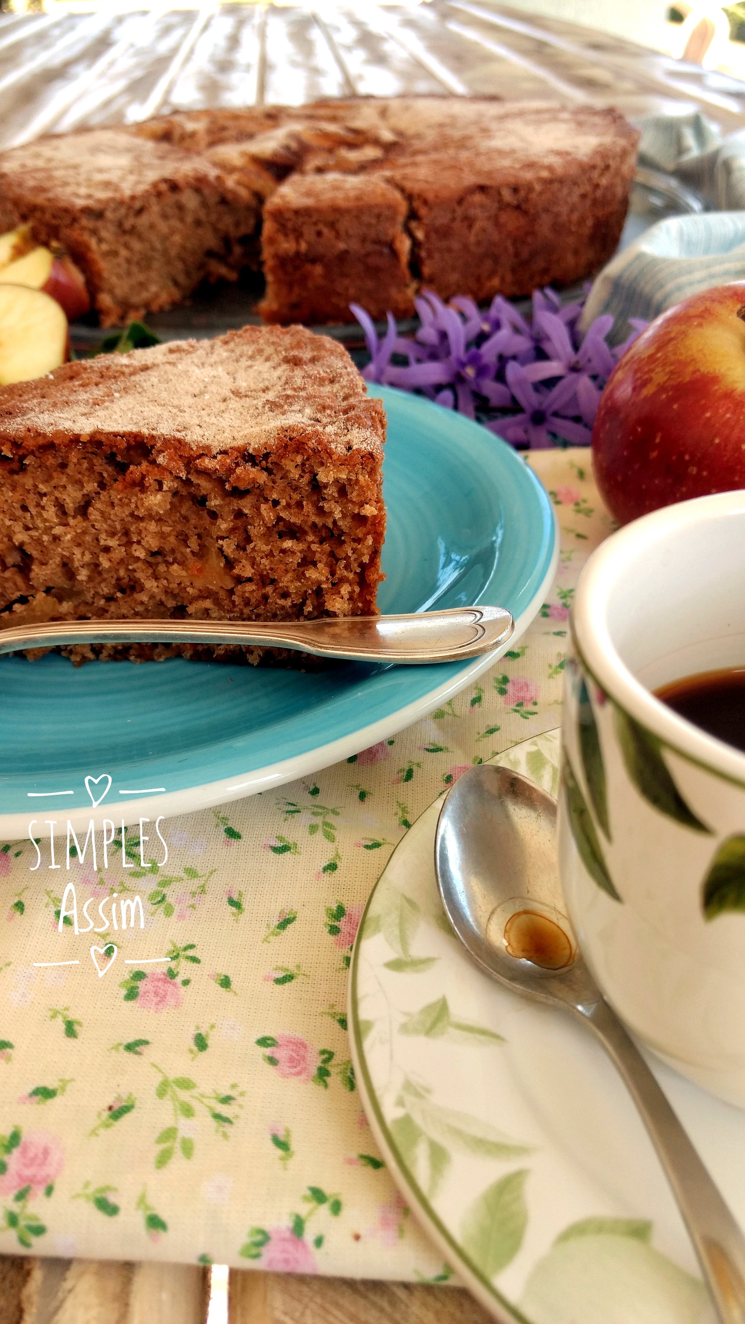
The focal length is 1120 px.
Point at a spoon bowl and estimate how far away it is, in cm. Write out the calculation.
Location: (509, 886)
Endpoints: (469, 769), (549, 1000)
Size in the image = √((549 − 469)² + (1000 − 769)²) = 244 px
Actual size ≈ 4.0 cm
Distance = focal length × actual size ÷ size in the image = 1120 × 4.0 ÷ 244 = 18.4 cm
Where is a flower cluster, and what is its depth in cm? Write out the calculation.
Location: (501, 364)
Endpoints: (366, 343), (607, 377)
Size in the image = √((607 − 366)² + (377 − 343)²) = 243 px
Actual size ≈ 8.3 cm
Distance = focal length × actual size ÷ size in the image = 1120 × 8.3 ÷ 243 = 38.3 cm
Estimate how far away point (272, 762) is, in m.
0.204
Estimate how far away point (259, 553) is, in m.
0.265
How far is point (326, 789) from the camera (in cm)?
22.7
